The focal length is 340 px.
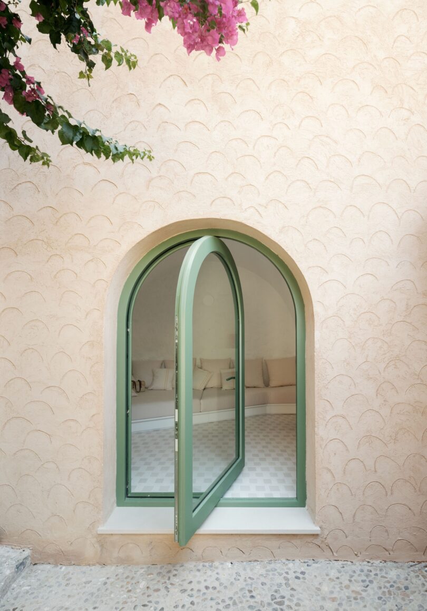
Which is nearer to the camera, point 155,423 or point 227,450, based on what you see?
point 227,450

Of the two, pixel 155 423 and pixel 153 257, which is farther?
pixel 155 423

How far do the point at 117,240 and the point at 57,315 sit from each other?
0.52m

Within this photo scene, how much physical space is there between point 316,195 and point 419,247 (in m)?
0.63

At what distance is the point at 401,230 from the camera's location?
6.02 feet

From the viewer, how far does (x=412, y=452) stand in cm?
179

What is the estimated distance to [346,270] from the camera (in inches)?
71.9

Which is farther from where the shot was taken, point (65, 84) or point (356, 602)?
point (65, 84)

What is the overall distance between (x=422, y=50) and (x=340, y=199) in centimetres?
94

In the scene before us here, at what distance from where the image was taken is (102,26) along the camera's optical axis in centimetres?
184

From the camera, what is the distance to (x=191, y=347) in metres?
1.65

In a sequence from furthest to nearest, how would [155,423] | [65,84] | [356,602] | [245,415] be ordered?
[245,415] > [155,423] > [65,84] > [356,602]

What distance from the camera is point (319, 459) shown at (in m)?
1.79

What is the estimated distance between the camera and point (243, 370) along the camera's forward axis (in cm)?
234

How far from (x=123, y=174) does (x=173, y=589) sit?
2101 millimetres

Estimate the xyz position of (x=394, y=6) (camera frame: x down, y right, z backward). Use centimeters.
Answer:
(-165, 100, -185)

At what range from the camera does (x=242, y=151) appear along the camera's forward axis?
183 centimetres

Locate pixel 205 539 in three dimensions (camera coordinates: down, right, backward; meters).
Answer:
(1.23, -0.04, -1.77)

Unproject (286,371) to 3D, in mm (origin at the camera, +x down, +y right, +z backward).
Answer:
(934, 1039, -4781)

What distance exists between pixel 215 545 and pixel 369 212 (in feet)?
6.45

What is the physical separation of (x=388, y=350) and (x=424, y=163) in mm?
1043

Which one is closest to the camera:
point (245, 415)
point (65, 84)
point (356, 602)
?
point (356, 602)

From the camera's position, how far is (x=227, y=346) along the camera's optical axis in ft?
7.14
